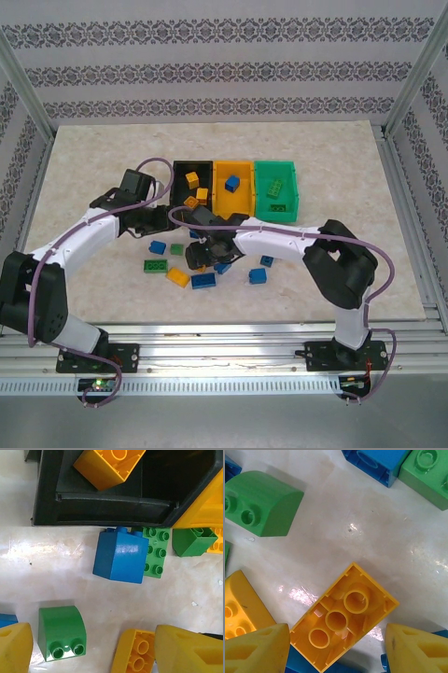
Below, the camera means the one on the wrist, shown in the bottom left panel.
How far does the orange brick @ (134, 659) sit to either side of the jaws? [cm]
Right: 3.8cm

Tell me whether the blue cube @ (120, 554) is left or right of the end effector.
Right

Which way is the rounded green brick @ (61, 631) from the fingertips, left or right, and how far? [cm]
Left: 2.3cm

Is moving up or moving down in the wrist cam view what aims the gripper at the orange brick @ (134, 659)?
Down

Work out how much the end effector should move sideways and vertically to point at the black bin @ (105, 509). [cm]
Right: 0.9cm / up: 3.3cm

hmm, the yellow block @ (108, 454)... left of my hand or right?
Right

